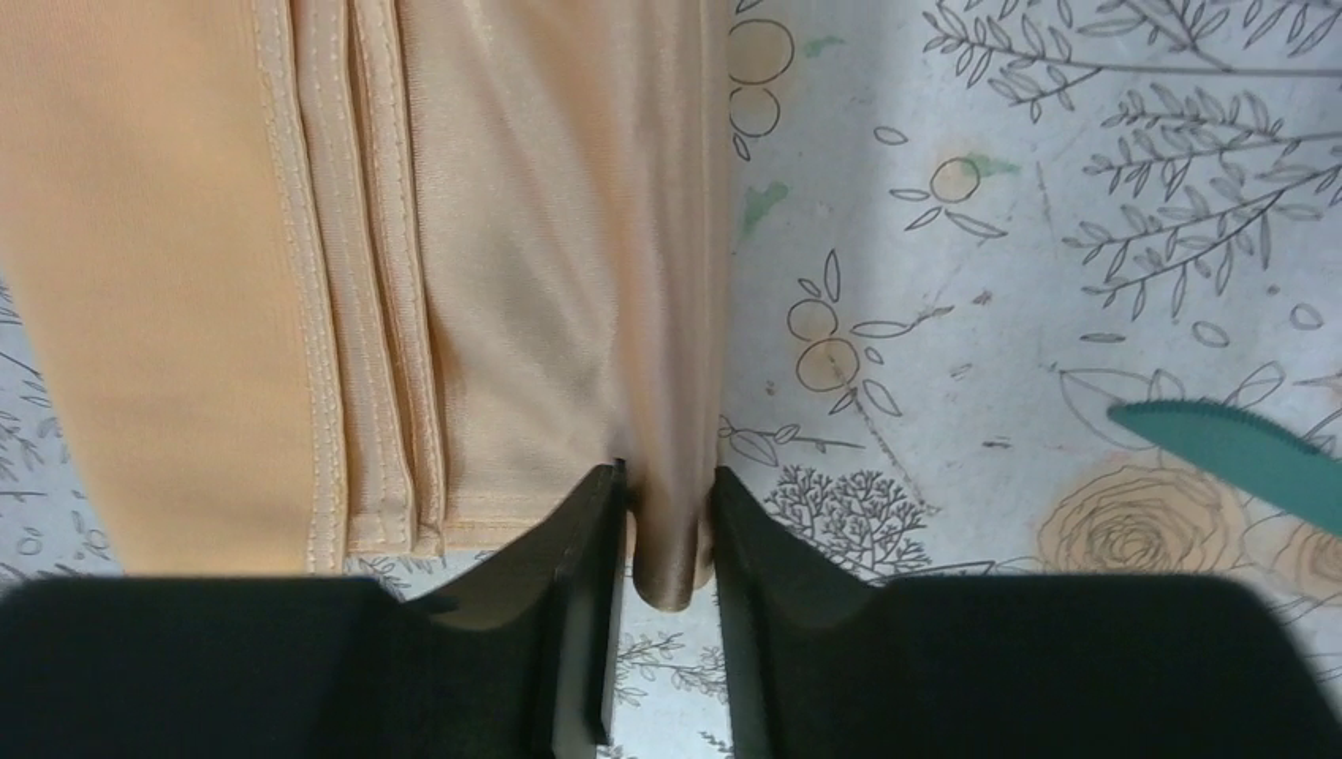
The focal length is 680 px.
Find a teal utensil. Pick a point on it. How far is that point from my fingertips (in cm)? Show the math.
Where the fingertips would meet: at (664, 472), depth ≈ 14.9 cm
Teal utensil: at (1222, 438), depth ≈ 13.3 cm
Ahead = object depth - fingertip depth = 13.3 - 14.9 = -1.6 cm
Right of the fingertips ≈ 11.1 cm
Down from the fingertips ≈ -0.8 cm
Straight-line distance = √(ahead² + right² + down²) = √((-1.6)² + 11.1² + (-0.8)²) = 11.2 cm
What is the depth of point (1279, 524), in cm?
13.8
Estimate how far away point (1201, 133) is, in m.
0.116
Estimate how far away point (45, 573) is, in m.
0.193
